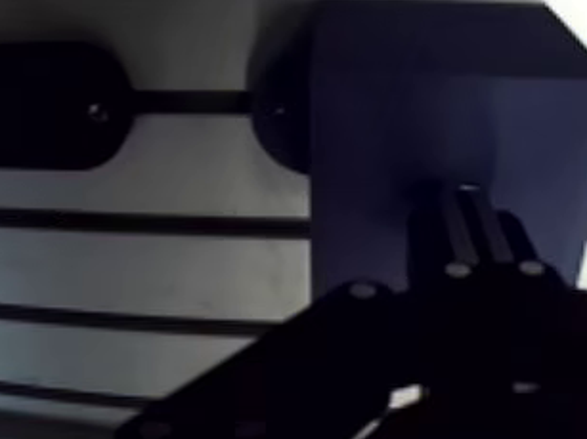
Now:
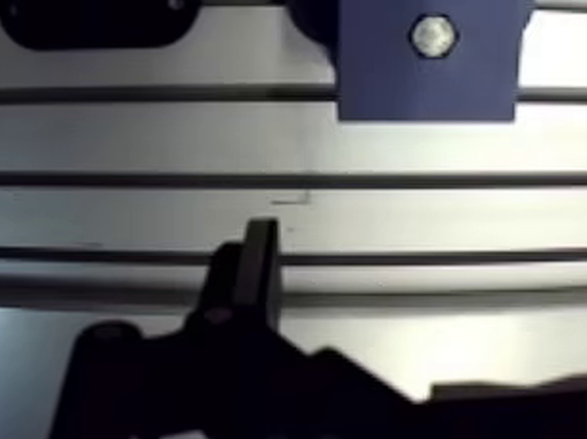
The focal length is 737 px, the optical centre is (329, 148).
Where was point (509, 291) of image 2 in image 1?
out of view
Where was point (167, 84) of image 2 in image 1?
[101, 211]
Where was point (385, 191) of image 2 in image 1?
hidden
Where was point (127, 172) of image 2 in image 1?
[61, 308]
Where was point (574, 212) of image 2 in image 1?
out of view
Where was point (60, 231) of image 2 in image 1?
out of view
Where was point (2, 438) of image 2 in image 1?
out of view
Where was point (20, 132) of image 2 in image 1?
out of view
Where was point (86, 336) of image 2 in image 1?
on the gripper
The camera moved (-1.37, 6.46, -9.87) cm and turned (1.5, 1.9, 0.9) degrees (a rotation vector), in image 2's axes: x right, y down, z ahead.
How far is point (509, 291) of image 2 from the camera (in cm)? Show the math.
Match in image 1: out of view, so can't triangulate
Estimated depth ≈ 42.6 cm
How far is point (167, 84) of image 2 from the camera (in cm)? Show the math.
Match in image 1: (101, 211)
Lens distortion: too large to triangulate
Estimated depth ≈ 37.2 cm
